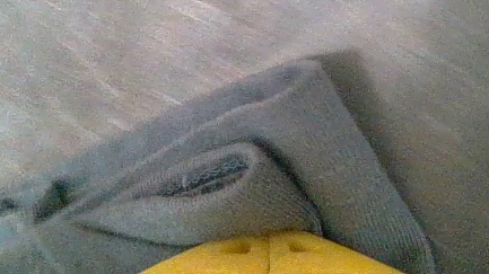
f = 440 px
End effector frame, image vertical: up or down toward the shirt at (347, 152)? Up
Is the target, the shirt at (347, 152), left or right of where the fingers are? Right
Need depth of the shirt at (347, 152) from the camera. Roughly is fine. 84 mm
